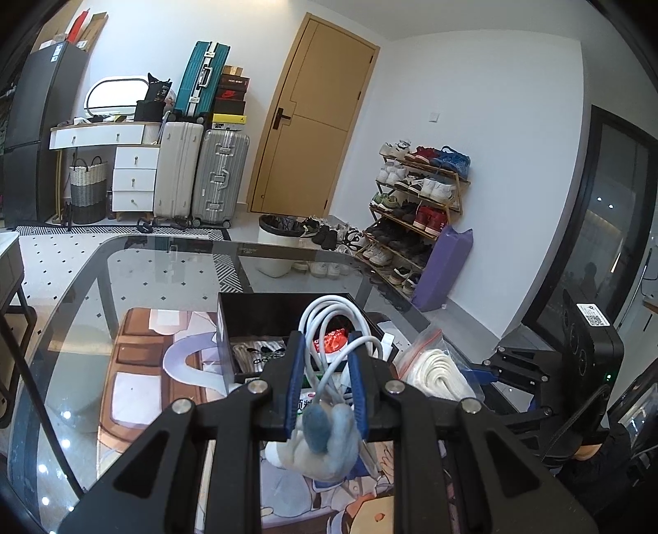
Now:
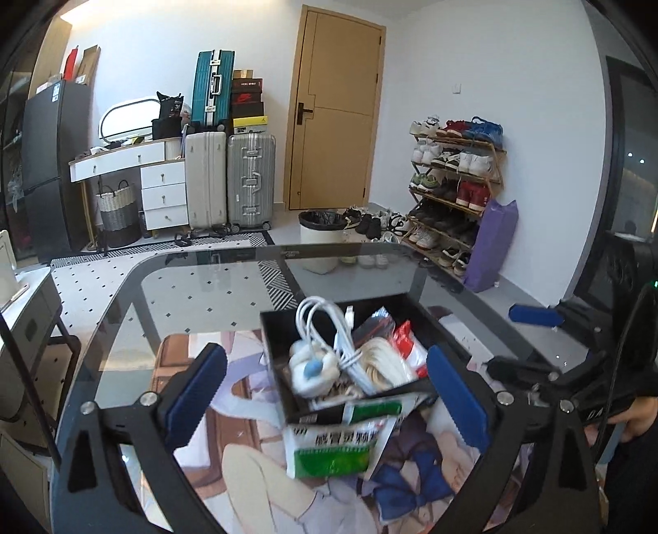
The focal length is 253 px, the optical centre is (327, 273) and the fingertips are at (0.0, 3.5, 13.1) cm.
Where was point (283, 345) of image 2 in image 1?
[237, 326]
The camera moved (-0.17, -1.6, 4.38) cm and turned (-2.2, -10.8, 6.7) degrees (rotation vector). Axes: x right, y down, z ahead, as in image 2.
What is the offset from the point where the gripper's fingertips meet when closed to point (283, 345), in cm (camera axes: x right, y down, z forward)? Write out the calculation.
Same point in image 1: (237, 326)
Lens distortion: small
With the camera's turn undone = (237, 326) rotated by (2.2, 10.8, -6.7) degrees = (294, 321)
Disparity in y = 321 - 345 = -24 px
Pixels from centre = 321 - 273 = 48 px
Depth = (focal length * move down - pixels from centre * move ahead) / disparity = (253 * (-1.6) - 48 * 4.38) / (-24) = (-404.8 - 210.24) / (-24) = -615.04 / (-24) = 25.6 cm
Right of the camera ≈ -4.6 cm
Down from the camera ≈ 7.6 cm
Offset = (right, down, depth) - fingertips = (-4.6, 7.6, 25.6) - (0.0, 3.5, 13.1) = (-4.6, 4.1, 12.5) cm
Would closing now pinch that exact spot? no
